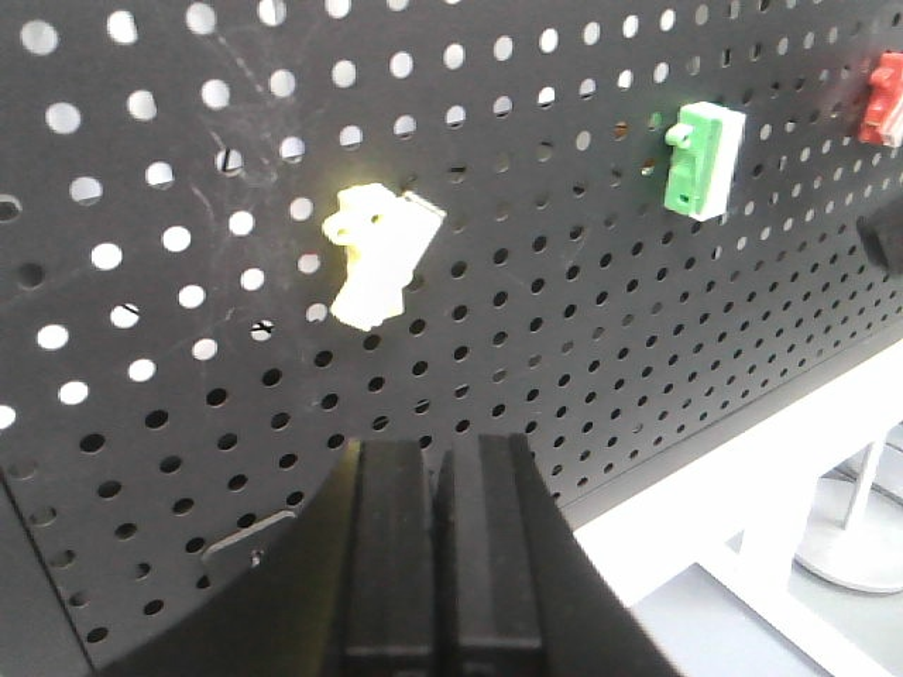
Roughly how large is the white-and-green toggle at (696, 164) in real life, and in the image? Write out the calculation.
True size: about 3.8 cm
Endpoints: (685, 216), (711, 103)
Size in pixels = sqrt((711 - 685)^2 + (216 - 103)^2) = 116 px
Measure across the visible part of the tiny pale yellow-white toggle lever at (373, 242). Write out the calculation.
True size: about 3.7 cm
Endpoints: (339, 320), (395, 195)
Size in pixels = sqrt((395 - 339)^2 + (320 - 195)^2) = 137 px
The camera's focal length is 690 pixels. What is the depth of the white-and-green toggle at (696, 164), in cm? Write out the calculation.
Distance = focal length * true size / size in pixels = 690 * 3.8 / 116 = 22.6 cm
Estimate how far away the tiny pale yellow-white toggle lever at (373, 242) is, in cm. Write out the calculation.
Distance = focal length * true size / size in pixels = 690 * 3.7 / 137 = 18.6 cm
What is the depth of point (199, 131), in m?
0.164
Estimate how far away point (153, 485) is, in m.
0.194
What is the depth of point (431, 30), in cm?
18.2
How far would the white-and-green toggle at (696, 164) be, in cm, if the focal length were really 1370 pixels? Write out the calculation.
Distance = focal length * true size / size in pixels = 1370 * 3.8 / 116 = 44.9 cm
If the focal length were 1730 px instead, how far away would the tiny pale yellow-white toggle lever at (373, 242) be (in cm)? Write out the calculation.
Distance = focal length * true size / size in pixels = 1730 * 3.7 / 137 = 46.7 cm
